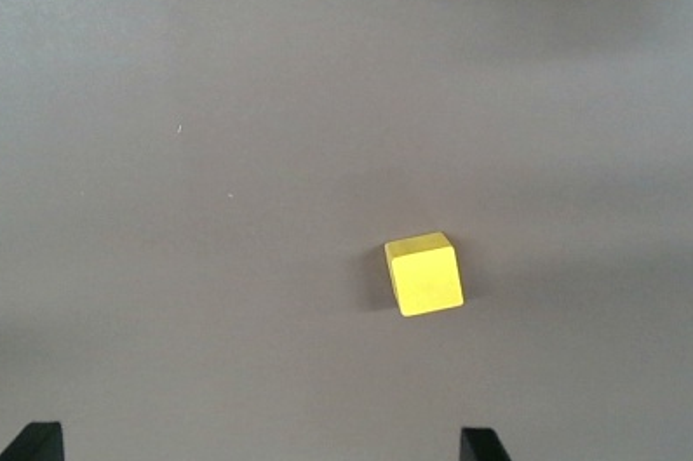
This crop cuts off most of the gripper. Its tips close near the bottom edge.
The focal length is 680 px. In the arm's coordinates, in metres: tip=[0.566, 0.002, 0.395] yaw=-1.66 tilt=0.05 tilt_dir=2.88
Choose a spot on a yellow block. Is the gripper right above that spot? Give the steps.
Yellow block: at (422, 261)
Where the gripper would land: (299, 189)
Gap right in the image: about 0.096 m
Gap up in the image: about -0.052 m
Image right, in the arm's axes = (cos(yaw), sin(yaw)) = (cos(-1.66), sin(-1.66)) = (-0.089, -0.996)
Image up, in the arm's axes = (-sin(yaw), cos(yaw)) = (0.996, -0.089)
Move = gap right * image right + gap up * image up = 0.096 * (-0.089, -0.996) + (-0.052) * (0.996, -0.089) = (-0.060, -0.091) m
New position = tip + move = (0.566, 0.002) + (-0.060, -0.091) = (0.506, -0.089) m
Length of the move = sqrt((-0.060)^2 + (-0.091)^2) = 0.109 m
Lined up (within 0.02 m)? 0.109 >= 0.02, so no
